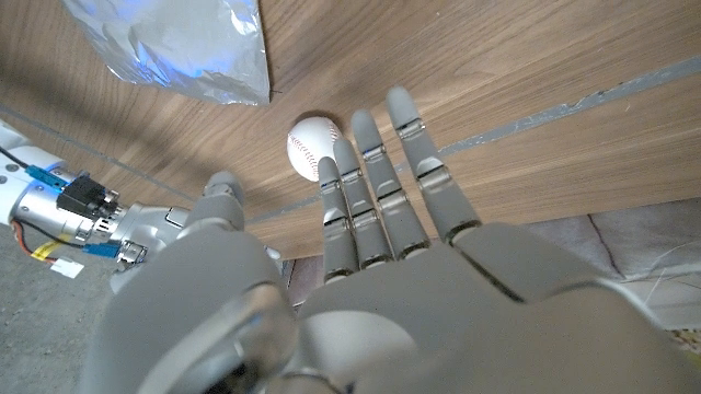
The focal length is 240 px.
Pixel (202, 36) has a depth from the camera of 9 in.
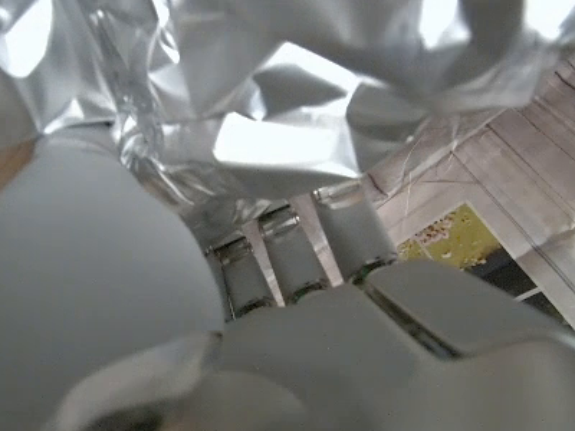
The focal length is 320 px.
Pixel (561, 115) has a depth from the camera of 19 in.
